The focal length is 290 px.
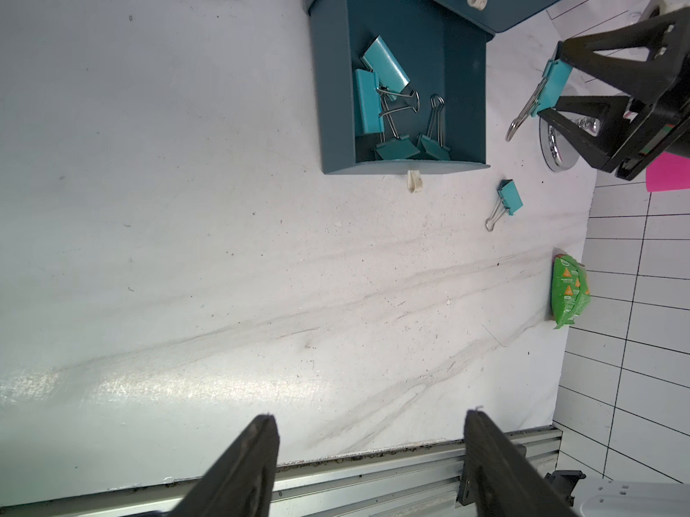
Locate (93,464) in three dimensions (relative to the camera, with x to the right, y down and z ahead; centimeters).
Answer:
(-17.2, 13.3, 21.0)

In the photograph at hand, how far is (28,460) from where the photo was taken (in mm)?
193

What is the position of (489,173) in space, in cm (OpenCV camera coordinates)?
(22.5, -12.3, 43.8)

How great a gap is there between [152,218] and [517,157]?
1.723 ft

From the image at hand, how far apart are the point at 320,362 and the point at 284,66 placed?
26.4cm

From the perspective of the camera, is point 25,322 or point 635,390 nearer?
point 25,322

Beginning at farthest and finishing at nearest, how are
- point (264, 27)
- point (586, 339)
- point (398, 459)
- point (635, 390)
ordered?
point (586, 339) → point (635, 390) → point (398, 459) → point (264, 27)

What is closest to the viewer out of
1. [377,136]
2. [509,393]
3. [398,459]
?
[377,136]

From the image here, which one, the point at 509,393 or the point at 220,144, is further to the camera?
the point at 509,393

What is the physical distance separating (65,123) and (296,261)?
0.573 ft

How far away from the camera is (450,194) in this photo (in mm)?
392

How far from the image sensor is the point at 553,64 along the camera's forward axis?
0.650 ft

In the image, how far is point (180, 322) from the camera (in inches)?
9.10

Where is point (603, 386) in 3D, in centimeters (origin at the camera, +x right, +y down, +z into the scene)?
(60.5, 27.9, 64.0)

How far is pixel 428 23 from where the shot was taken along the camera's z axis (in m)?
0.342

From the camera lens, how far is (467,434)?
8.5 cm

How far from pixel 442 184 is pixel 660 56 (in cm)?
22.8

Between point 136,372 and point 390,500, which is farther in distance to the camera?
point 390,500

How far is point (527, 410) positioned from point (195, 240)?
26.58 inches

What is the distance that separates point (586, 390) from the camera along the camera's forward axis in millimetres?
664

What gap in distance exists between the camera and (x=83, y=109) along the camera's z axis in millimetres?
194

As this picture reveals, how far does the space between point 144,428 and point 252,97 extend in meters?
0.255

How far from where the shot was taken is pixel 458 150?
0.354 meters
